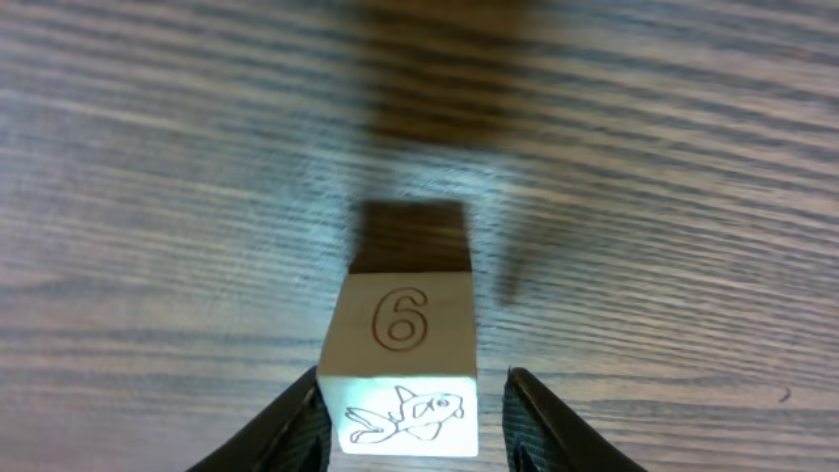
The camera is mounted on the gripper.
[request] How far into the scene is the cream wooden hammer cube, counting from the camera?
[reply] That's 7.8 cm.
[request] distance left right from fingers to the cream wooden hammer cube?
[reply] Best guess: 0.3 cm left.
